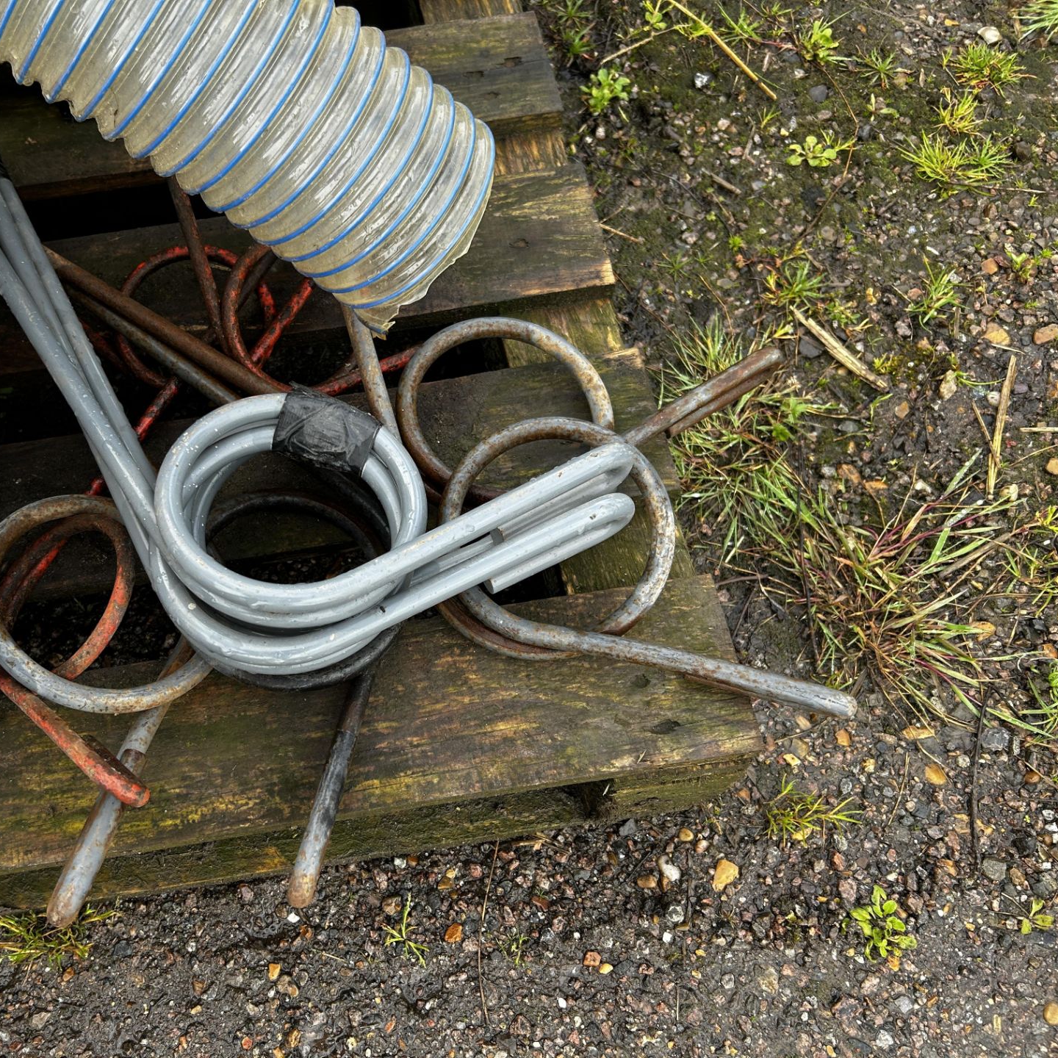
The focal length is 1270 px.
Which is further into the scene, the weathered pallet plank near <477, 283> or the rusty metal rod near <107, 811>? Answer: weathered pallet plank
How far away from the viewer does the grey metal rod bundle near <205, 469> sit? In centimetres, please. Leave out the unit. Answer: 71.1
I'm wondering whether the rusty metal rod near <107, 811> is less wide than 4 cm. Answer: Yes
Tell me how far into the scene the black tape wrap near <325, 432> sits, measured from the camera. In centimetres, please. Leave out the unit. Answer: 69.4
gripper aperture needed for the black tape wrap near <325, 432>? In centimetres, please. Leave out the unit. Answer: 5.3
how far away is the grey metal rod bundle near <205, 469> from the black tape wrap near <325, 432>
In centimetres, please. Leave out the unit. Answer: 7.2
